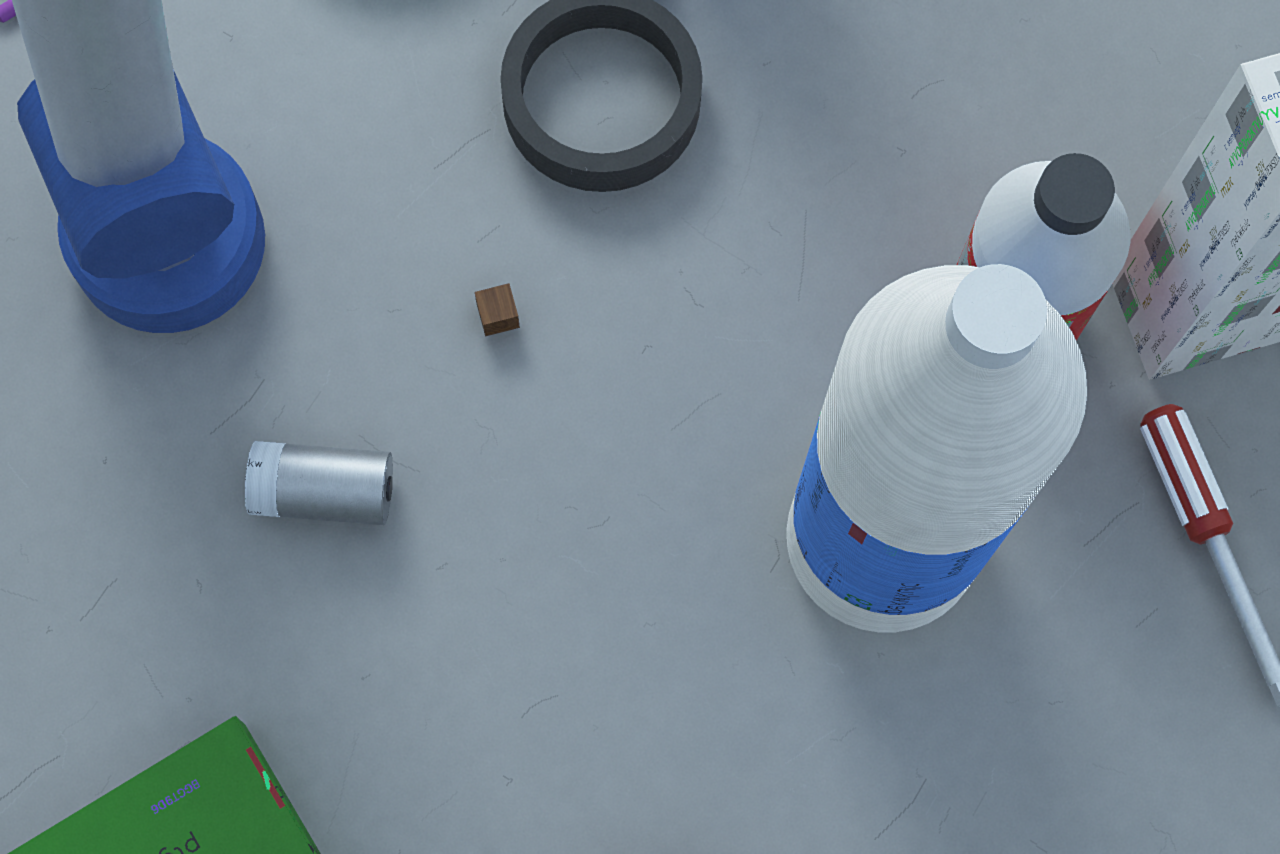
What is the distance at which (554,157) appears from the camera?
1019mm

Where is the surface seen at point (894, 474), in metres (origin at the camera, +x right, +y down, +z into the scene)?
(0.088, 0.016, 0.759)

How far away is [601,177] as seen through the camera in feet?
3.358

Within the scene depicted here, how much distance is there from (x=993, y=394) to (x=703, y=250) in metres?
0.331

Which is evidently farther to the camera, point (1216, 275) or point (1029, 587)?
point (1029, 587)

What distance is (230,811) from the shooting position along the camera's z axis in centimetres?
93.0

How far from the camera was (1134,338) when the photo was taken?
1.020 meters

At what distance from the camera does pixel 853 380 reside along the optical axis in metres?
0.762

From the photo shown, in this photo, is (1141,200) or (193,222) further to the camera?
(1141,200)

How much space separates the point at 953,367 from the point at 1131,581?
31.1 cm

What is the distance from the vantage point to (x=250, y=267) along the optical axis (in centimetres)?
100.8

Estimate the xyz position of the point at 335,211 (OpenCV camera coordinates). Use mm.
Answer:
(-143, -102, 1036)

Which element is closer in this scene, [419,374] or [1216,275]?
[1216,275]

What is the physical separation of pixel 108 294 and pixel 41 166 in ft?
0.262

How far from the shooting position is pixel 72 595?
3.225 feet

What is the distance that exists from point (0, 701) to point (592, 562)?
0.268 meters

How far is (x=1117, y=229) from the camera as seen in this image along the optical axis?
0.907 metres
